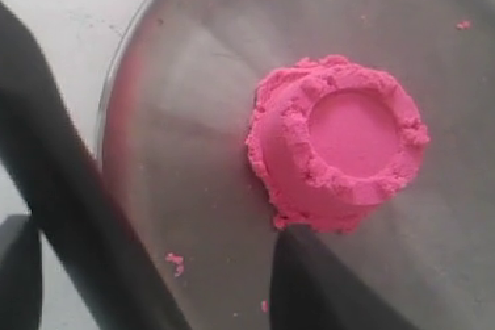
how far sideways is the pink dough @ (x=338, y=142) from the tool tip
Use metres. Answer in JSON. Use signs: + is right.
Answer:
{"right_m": 0.069}
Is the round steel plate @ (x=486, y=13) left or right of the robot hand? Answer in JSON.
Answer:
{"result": "right"}
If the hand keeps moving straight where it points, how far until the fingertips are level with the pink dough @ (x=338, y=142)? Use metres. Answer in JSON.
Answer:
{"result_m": 0.135}
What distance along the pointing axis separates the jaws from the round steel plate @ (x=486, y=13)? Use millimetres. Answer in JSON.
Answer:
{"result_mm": 212}
